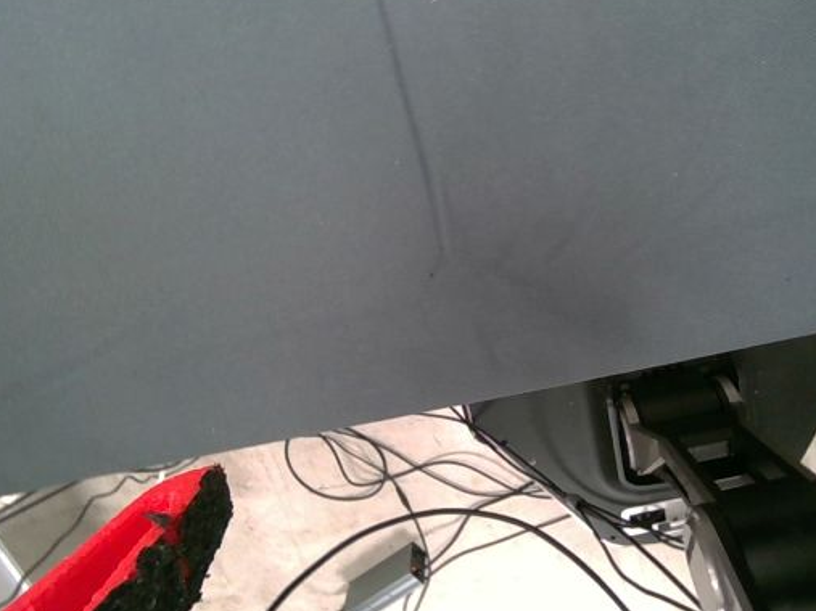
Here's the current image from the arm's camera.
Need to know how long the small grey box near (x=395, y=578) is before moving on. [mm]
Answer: 276mm
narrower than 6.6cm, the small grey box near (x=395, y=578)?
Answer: No
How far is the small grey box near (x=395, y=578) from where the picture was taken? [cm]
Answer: 166.4cm
